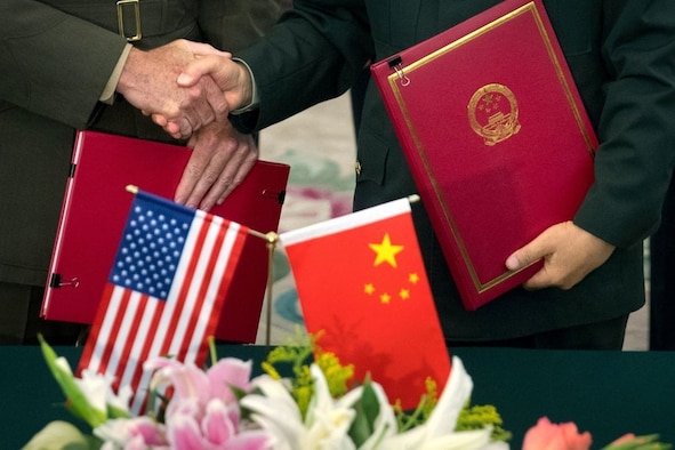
the yellow flower sprig at x=302, y=368 broader than 0.1 feet
(Y/N)
Answer:
Y
Give your best guess for how wide the burgundy folder at x=111, y=211 is. Reply in plain English.
Answer:
The real width of the burgundy folder at x=111, y=211 is roughly 0.8 feet.
real length of the american flag at x=161, y=290? Reply in plain English.
Answer:
The real-world length of the american flag at x=161, y=290 comes to approximately 0.7 feet.
Can I get the width of the american flag at x=161, y=290? Reply in plain English.
Answer:
The width across the american flag at x=161, y=290 works out to 0.4 feet.
Determine whether the chinese flag at x=371, y=297 is wider than 0.6 feet. (Y/N)
Answer:
N
What is the maximum extent of the chinese flag at x=371, y=297? Reply in plain English.
Answer:
A ruler laid along the chinese flag at x=371, y=297 would read about 0.7 feet.
